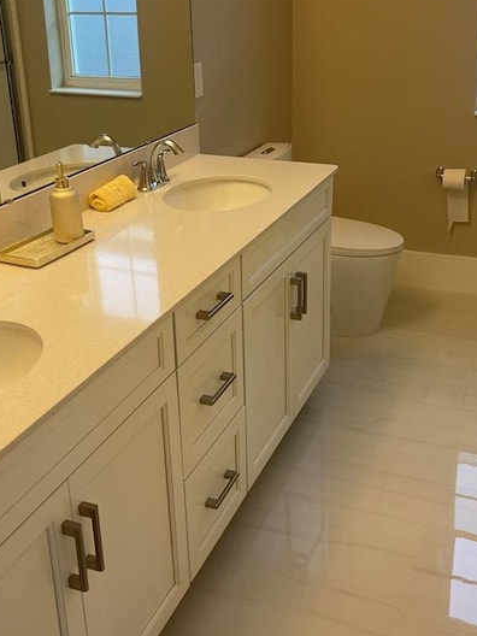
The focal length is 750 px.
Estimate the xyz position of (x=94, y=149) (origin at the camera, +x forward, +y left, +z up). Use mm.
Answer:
(2134, 409, 478)

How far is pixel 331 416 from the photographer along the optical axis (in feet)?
8.98

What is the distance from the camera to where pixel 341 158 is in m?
3.68

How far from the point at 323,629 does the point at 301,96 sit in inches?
99.7

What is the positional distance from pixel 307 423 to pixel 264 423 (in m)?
0.53

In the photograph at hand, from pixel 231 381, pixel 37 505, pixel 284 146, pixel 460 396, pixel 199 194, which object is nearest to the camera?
pixel 37 505

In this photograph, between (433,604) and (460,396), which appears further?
(460,396)

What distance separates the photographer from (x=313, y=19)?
3.46 metres

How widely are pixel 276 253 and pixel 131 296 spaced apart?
2.11ft

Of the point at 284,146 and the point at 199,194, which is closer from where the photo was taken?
the point at 199,194

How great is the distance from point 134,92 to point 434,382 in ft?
5.15

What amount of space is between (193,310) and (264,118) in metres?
1.93

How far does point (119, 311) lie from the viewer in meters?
1.48

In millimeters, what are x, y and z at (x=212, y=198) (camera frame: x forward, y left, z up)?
(2416, 83, 387)

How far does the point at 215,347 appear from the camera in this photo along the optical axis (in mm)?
1780

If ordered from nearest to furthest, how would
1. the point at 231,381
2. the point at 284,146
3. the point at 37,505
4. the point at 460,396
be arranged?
the point at 37,505 → the point at 231,381 → the point at 460,396 → the point at 284,146

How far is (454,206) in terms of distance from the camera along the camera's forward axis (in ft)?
11.6

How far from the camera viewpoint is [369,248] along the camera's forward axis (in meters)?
2.99

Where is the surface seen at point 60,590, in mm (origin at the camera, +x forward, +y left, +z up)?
(1292, 291, -447)

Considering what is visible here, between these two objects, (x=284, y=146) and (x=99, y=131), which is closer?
(x=99, y=131)

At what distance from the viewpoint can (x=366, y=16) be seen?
11.0 feet

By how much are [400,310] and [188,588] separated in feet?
6.48

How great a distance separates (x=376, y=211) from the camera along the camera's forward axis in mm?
3714
